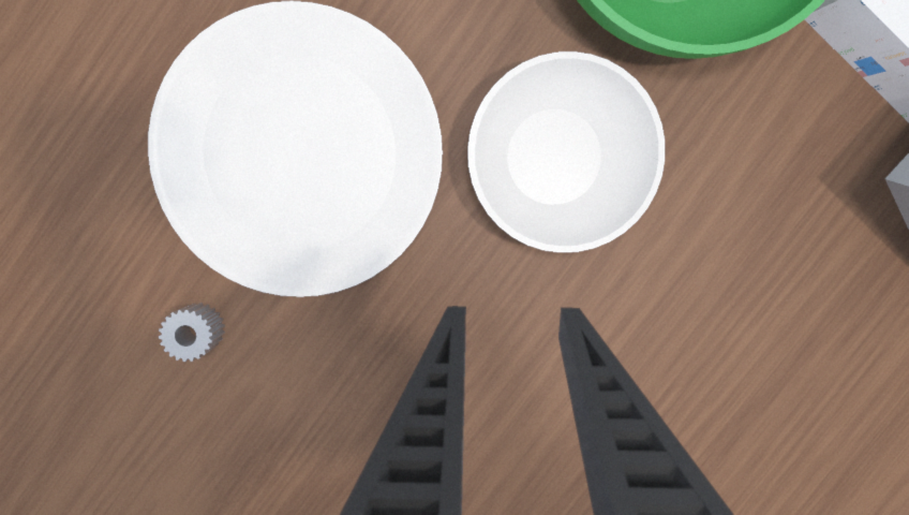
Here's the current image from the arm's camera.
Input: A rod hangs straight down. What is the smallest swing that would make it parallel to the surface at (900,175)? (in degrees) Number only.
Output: 28
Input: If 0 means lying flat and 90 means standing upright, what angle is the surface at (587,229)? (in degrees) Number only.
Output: 63
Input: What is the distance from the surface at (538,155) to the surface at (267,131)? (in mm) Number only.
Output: 147
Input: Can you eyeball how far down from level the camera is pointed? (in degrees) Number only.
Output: 84
